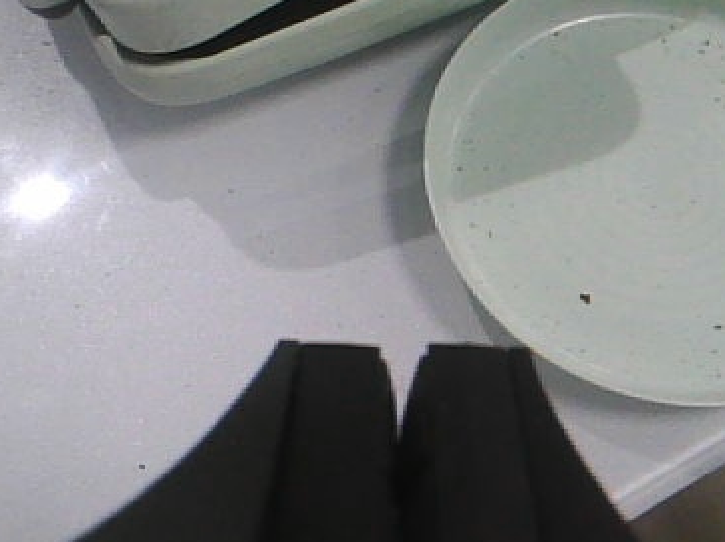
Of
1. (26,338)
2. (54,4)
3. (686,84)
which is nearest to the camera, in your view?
(54,4)

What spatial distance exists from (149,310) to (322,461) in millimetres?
285

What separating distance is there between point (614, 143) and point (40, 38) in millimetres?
241

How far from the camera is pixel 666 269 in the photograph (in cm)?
36.7

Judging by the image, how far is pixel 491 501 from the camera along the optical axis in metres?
0.085

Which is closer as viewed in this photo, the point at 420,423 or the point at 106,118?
the point at 420,423

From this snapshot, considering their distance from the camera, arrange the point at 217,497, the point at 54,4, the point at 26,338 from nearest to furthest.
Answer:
the point at 217,497
the point at 54,4
the point at 26,338

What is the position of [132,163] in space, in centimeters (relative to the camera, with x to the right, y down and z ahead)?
(-9.1, -4.3, 39.0)

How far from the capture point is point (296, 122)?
39.6cm

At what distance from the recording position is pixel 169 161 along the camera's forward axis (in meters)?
0.391

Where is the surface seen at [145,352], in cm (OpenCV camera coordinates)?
(-7.8, 2.9, 36.2)

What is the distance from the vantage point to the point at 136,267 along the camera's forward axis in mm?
374

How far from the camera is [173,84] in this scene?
34.2cm

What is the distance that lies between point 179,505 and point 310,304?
28.7 centimetres

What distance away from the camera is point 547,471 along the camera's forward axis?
0.090 metres

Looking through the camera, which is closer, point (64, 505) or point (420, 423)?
point (420, 423)

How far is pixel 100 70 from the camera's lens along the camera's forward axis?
40.5 cm

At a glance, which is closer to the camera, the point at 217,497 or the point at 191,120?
the point at 217,497

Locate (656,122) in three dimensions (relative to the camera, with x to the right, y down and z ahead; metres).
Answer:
(0.119, -0.060, 0.389)

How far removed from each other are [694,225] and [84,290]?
232 mm

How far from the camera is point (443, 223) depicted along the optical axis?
36.1 centimetres

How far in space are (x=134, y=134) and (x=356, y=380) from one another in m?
0.310

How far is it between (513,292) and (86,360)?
15.7 cm
